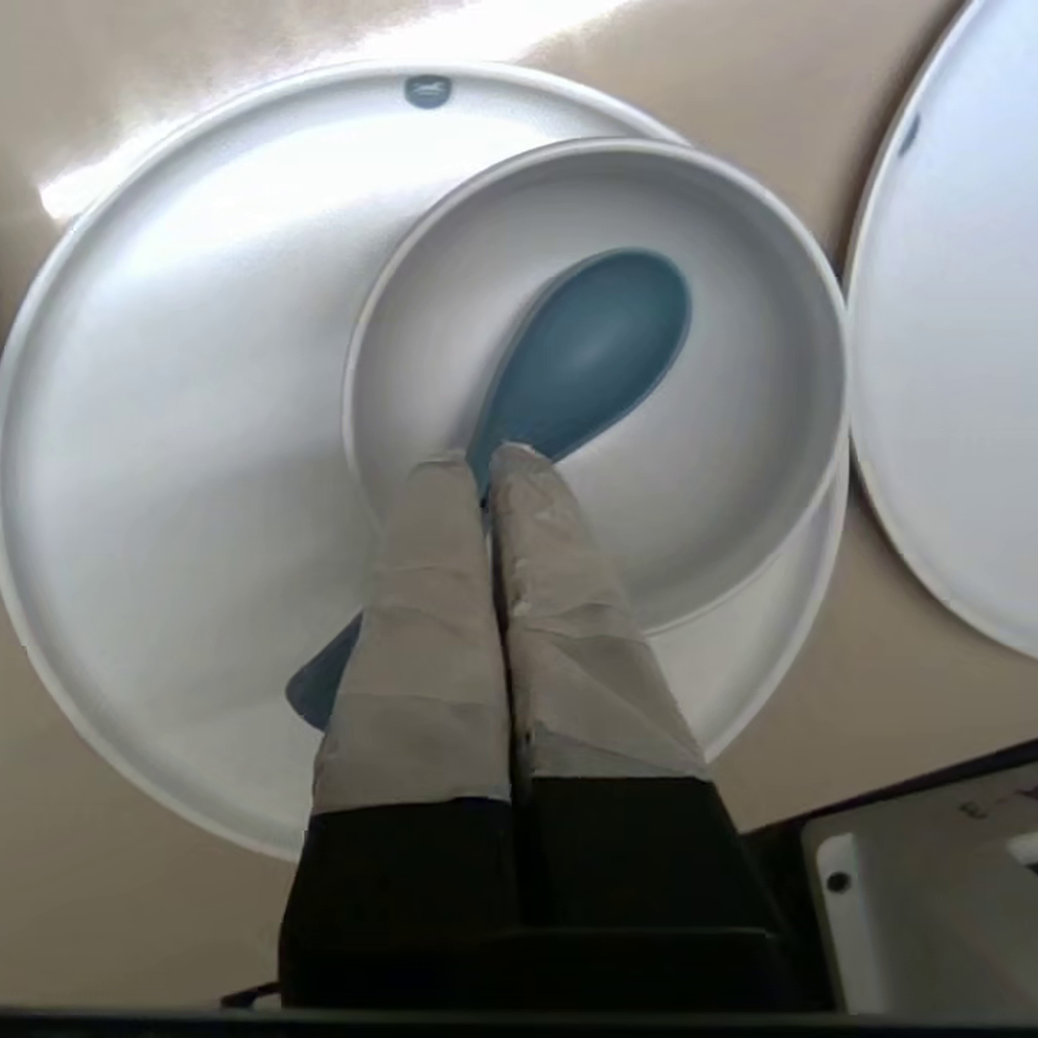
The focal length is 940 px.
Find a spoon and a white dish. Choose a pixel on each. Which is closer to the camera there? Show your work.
Spoon: pixel (591, 351), depth ≈ 22.8 cm
White dish: pixel (182, 535), depth ≈ 27.2 cm
Comparison: 22.8 < 27.2
Closer to the camera: spoon
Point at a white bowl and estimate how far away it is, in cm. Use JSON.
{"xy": [701, 480], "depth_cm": 24.1}
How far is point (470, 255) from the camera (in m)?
0.217
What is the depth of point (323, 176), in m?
0.241
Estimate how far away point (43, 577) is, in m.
0.269
